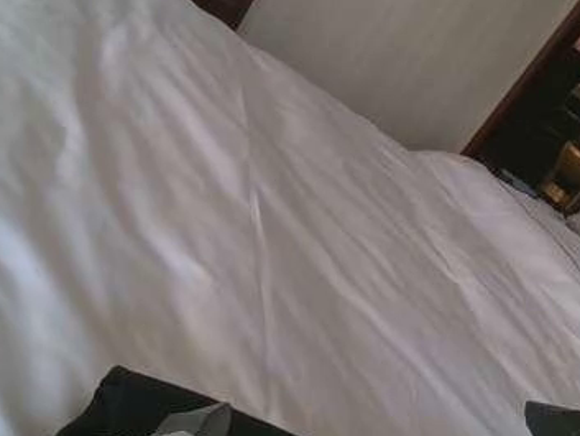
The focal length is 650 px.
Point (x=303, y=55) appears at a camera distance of 356.7 centimetres.
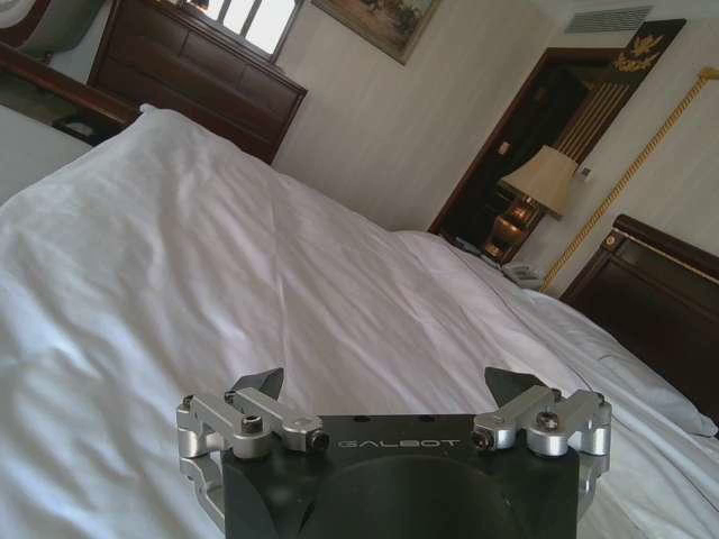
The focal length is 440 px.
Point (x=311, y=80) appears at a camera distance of 328.4 centimetres.
